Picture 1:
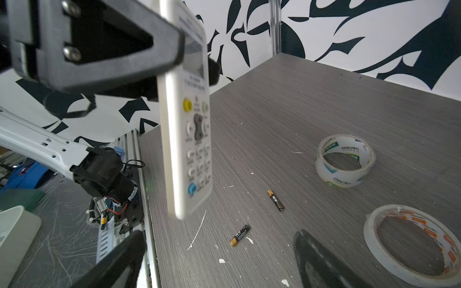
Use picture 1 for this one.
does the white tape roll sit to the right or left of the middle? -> Right.
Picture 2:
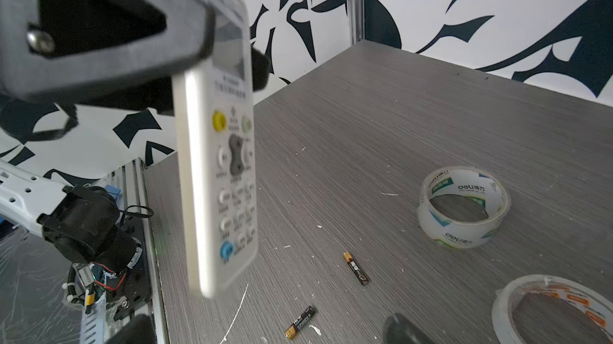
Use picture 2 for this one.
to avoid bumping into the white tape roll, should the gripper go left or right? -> Left.
